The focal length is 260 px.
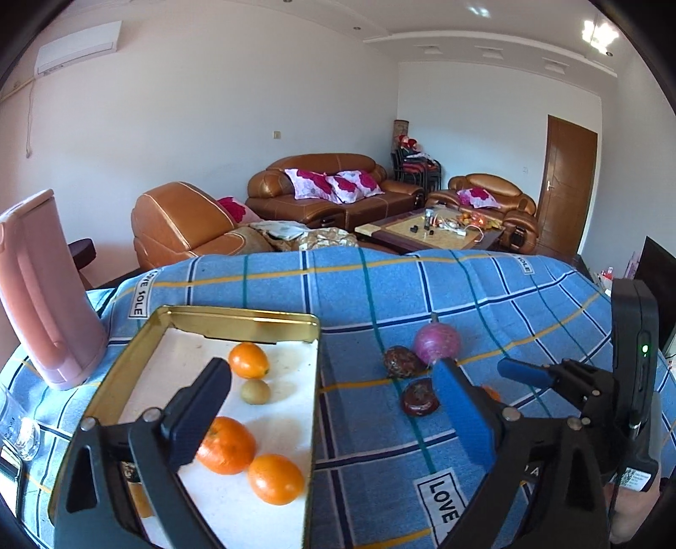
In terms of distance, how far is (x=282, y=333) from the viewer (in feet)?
0.893

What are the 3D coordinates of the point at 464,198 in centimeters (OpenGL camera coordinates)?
(170.9, 116.3, -284.3)

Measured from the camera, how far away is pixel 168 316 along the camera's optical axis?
26.5 centimetres

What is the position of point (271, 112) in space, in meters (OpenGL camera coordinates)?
(-0.622, 1.879, -2.224)

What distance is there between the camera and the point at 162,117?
147.7 centimetres

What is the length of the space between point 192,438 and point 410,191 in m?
3.502

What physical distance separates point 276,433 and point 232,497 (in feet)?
0.229

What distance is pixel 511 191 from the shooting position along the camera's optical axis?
2.765 meters

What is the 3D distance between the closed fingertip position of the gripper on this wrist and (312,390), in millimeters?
118

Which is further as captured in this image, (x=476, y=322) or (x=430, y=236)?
(x=430, y=236)

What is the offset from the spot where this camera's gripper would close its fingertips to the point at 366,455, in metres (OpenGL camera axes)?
(0.029, -0.101, -0.046)

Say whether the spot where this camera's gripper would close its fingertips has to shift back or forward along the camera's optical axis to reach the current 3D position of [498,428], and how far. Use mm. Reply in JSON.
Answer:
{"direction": "back", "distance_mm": 71}

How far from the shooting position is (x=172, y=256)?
42.59 inches

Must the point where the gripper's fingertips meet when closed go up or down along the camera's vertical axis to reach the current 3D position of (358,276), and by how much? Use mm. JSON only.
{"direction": "up", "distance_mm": 50}

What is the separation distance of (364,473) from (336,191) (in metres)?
2.479

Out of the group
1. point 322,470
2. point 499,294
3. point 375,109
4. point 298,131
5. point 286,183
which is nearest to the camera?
point 322,470

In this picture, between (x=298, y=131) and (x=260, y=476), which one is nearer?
(x=260, y=476)

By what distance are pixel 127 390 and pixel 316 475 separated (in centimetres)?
20.2

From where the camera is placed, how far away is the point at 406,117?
357.9cm

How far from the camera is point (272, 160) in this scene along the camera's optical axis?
2497 mm

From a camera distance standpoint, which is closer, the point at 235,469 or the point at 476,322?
the point at 235,469

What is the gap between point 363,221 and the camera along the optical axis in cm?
239.0

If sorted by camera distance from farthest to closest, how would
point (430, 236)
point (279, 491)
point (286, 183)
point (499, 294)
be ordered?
point (286, 183) → point (430, 236) → point (499, 294) → point (279, 491)

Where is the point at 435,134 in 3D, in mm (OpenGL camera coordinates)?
(1709, 2521, -3410)

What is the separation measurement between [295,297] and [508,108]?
439.3cm

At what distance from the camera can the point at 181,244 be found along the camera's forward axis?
0.949m

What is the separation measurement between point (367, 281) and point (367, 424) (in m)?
0.178
